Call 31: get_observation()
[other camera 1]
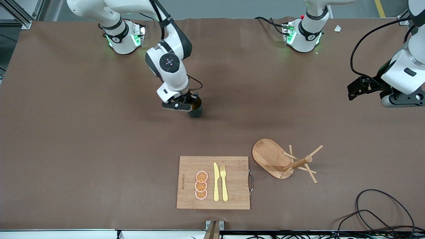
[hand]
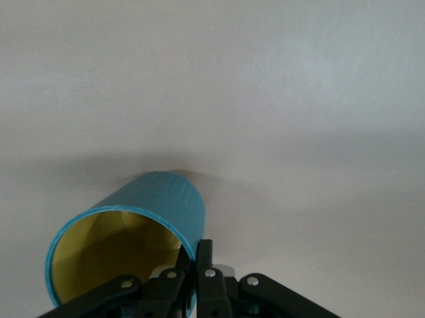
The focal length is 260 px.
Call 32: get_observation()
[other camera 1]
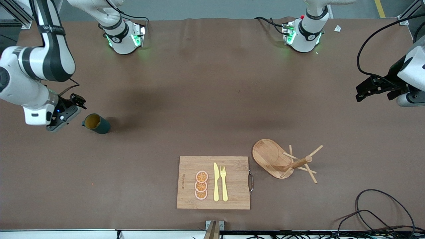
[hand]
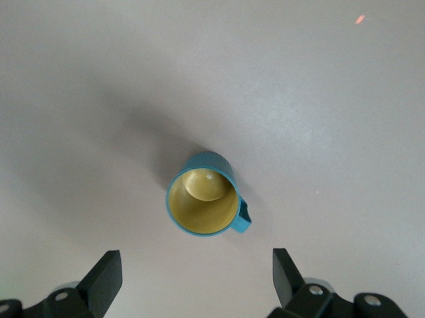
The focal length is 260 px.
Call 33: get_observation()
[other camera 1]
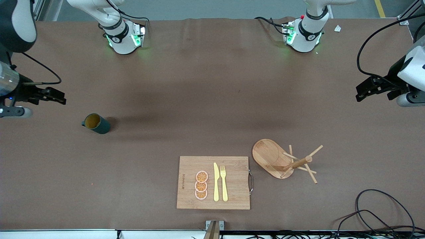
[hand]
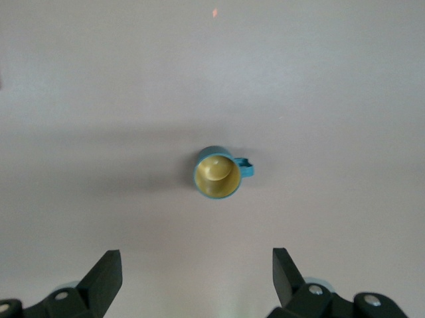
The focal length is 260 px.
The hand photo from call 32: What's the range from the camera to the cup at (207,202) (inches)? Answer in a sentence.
The camera sees the cup at (207,202) at a depth of 13.4 inches.

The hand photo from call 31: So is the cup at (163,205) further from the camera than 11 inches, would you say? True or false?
False

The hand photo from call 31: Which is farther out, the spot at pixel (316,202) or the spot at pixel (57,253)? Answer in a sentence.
For the spot at pixel (316,202) versus the spot at pixel (57,253), the deeper object is the spot at pixel (316,202).

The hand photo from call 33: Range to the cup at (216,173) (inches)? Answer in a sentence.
Along the camera's viewing axis, the cup at (216,173) is 19.8 inches out.

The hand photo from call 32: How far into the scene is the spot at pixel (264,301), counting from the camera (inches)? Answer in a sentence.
The z-distance from the camera to the spot at pixel (264,301) is 15.8 inches.

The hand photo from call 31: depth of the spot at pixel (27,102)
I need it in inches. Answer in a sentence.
The camera sees the spot at pixel (27,102) at a depth of 8.6 inches.

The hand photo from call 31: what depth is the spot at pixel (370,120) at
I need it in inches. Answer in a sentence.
From the lens, the spot at pixel (370,120) is about 8.8 inches away.

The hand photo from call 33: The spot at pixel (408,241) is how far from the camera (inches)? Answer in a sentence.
The camera's distance to the spot at pixel (408,241) comes out to 22.7 inches.

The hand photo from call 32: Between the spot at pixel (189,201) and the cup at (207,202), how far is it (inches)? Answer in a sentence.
Between the cup at (207,202) and the spot at pixel (189,201), the distance is 1.0 inches.

